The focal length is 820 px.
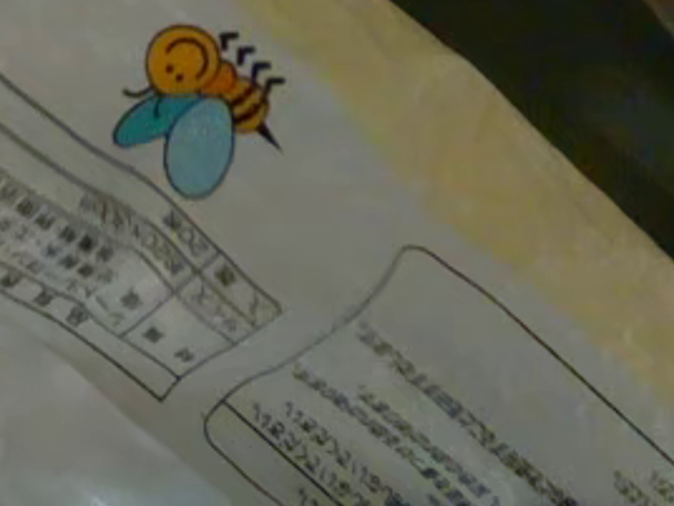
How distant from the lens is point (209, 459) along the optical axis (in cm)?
9.7

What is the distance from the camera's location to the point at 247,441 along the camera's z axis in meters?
0.10

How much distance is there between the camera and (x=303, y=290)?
9.6 cm

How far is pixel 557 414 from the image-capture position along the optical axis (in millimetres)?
104

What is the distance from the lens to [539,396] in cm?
10.3

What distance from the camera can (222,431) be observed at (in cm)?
9.7

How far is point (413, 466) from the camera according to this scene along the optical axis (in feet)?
0.33

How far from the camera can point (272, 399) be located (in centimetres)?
9.7

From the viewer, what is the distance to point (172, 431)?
0.314 feet
